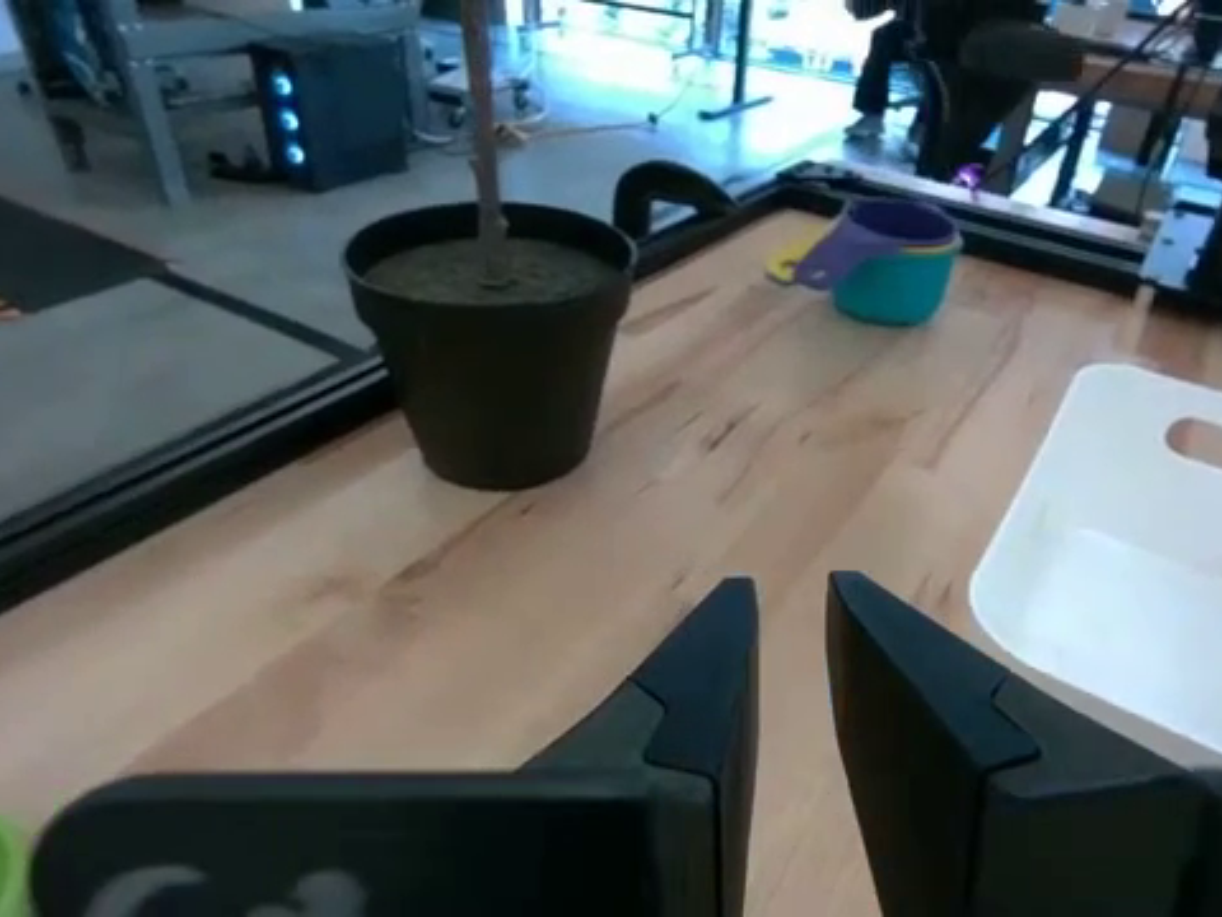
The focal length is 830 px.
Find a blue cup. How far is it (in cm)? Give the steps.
Location: (884, 255)
Opposite edges: (823, 238), (949, 280)
Apparent span = √((949 − 823)² + (280 − 238)²) = 133 px
Actual span ≈ 8.8 cm
Depth = focal length × actual span ÷ apparent span = 830 × 8.8 ÷ 133 = 54.9 cm
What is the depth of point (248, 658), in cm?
28.7
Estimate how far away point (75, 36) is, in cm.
303.2
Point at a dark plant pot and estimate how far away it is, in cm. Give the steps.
Location: (497, 368)
Opposite edges: (380, 346), (612, 346)
Apparent span = 612 − 380 = 232 px
Actual span ≈ 9.4 cm
Depth = focal length × actual span ÷ apparent span = 830 × 9.4 ÷ 232 = 33.6 cm
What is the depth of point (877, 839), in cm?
8.5
